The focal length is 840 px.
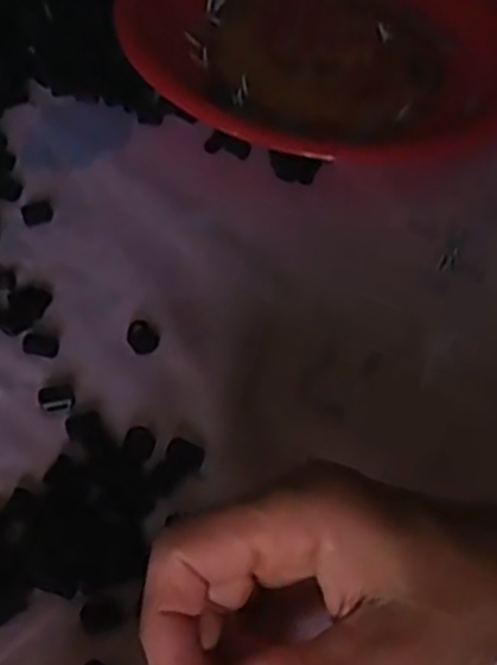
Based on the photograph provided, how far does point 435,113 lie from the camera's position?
54.7 centimetres

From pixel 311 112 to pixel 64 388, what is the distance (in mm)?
246

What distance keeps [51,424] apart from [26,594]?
3.26 inches

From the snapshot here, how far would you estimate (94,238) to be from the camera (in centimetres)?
46.6

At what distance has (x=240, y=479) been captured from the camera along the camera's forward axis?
36.1 cm

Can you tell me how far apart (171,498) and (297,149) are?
0.220m

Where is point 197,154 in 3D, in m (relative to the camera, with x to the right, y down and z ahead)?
(-0.029, -0.101, 0.516)

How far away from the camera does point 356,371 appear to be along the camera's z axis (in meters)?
0.385

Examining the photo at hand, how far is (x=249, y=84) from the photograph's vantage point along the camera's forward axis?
545mm

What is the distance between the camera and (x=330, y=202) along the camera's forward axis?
1.564 ft

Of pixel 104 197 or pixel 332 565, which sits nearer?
pixel 332 565

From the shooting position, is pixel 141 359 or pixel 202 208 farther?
pixel 202 208

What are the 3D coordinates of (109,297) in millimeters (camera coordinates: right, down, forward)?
(-70, -16, 437)

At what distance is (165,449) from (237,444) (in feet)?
0.104

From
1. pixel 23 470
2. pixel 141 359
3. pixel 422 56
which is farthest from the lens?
pixel 422 56

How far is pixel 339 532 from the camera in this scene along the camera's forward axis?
0.756 feet

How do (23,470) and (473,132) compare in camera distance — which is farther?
(473,132)

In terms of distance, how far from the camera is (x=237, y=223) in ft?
1.552

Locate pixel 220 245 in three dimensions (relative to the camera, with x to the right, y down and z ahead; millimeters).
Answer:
(-14, -44, 457)

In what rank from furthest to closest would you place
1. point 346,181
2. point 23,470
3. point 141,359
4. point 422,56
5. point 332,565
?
point 422,56
point 346,181
point 141,359
point 23,470
point 332,565

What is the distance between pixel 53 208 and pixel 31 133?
0.065 metres

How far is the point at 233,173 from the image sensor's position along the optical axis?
502mm

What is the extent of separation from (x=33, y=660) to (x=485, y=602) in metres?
0.168
